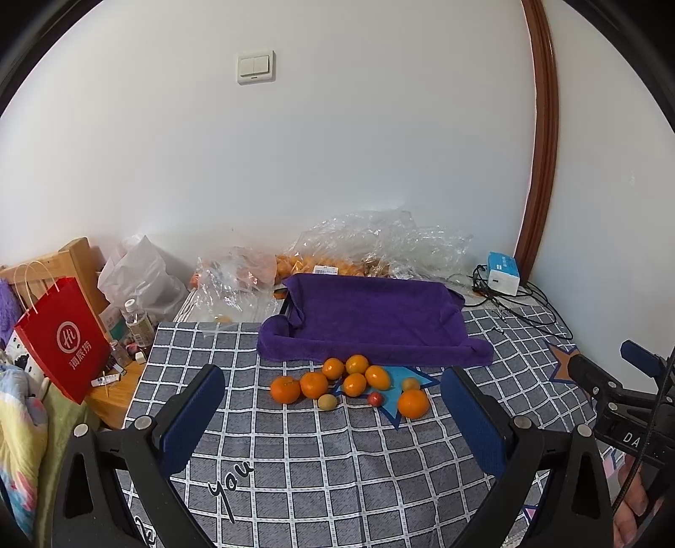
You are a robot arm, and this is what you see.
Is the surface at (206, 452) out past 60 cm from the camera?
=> nope
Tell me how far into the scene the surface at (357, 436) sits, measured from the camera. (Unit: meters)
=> roughly 0.288 m
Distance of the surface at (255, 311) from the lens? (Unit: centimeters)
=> roughly 47.7 cm
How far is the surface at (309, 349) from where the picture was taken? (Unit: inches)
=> roughly 15.2 in
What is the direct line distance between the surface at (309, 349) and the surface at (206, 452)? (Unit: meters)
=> roughly 0.215 m
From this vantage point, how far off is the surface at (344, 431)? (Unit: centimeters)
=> roughly 29.4 cm
